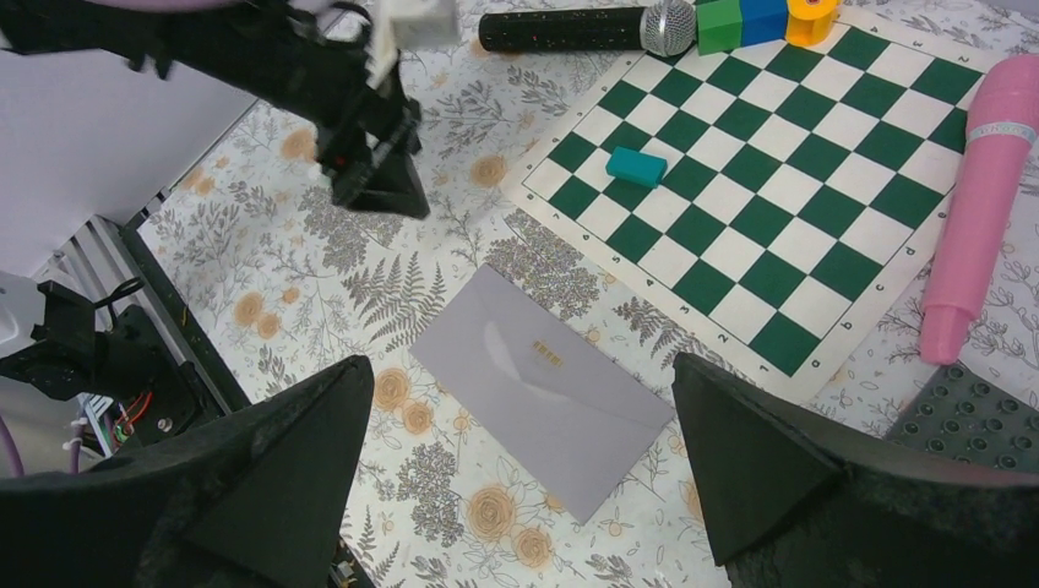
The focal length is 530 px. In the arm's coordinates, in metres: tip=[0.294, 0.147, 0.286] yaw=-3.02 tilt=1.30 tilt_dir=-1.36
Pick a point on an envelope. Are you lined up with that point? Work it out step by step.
Envelope: pixel (571, 415)
Spot straight below the gripper: (644, 469)
Offset right in the picture ≈ -0.053 m
Offset up in the picture ≈ 0.043 m
Picture right, in the arm's axes = (cos(yaw), sin(yaw)) = (cos(-3.02), sin(-3.02)) = (-0.993, -0.121)
Picture up, in the arm's axes = (-sin(yaw), cos(yaw)) = (0.121, -0.993)
Move = offset right × picture right + offset up × picture up = -0.053 × (-0.993, -0.121) + 0.043 × (0.121, -0.993) = (0.058, -0.036) m
Goal = tip + move = (0.294, 0.147) + (0.058, -0.036) = (0.352, 0.111) m
Length of the move = √(0.058² + (-0.036)²) = 0.068 m
Lined up (within 0.02 m)? 0.068 ≥ 0.02, so no
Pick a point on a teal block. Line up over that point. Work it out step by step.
Teal block: pixel (632, 165)
Spot straight below the gripper: (644, 469)
Offset right in the picture ≈ 0.015 m, after correcting for the viewing angle (in raw pixels, the point is left of the landing spot)
Offset up in the picture ≈ 0.258 m
Picture right, in the arm's axes = (cos(yaw), sin(yaw)) = (cos(-3.02), sin(-3.02)) = (-0.993, -0.121)
Picture up, in the arm's axes = (-sin(yaw), cos(yaw)) = (0.121, -0.993)
Move = offset right × picture right + offset up × picture up = 0.015 × (-0.993, -0.121) + 0.258 × (0.121, -0.993) = (0.016, -0.258) m
Goal = tip + move = (0.294, 0.147) + (0.016, -0.258) = (0.310, -0.111) m
Length of the move = √(0.016² + (-0.258)²) = 0.258 m
Lined up before the move (within 0.02 m)? 0.258 ≥ 0.02, so no
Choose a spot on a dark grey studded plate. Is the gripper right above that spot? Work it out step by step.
Dark grey studded plate: pixel (964, 422)
Spot straight below the gripper: (644, 469)
Offset right in the picture ≈ 0.206 m
Offset up in the picture ≈ 0.020 m
Picture right, in the arm's axes = (cos(yaw), sin(yaw)) = (cos(-3.02), sin(-3.02)) = (-0.993, -0.121)
Picture up, in the arm's axes = (-sin(yaw), cos(yaw)) = (0.121, -0.993)
Move = offset right × picture right + offset up × picture up = 0.206 × (-0.993, -0.121) + 0.020 × (0.121, -0.993) = (-0.202, -0.045) m
Goal = tip + move = (0.294, 0.147) + (-0.202, -0.045) = (0.092, 0.102) m
Length of the move = √((-0.202)² + (-0.045)²) = 0.207 m
Lined up (within 0.02 m)? 0.207 ≥ 0.02, so no
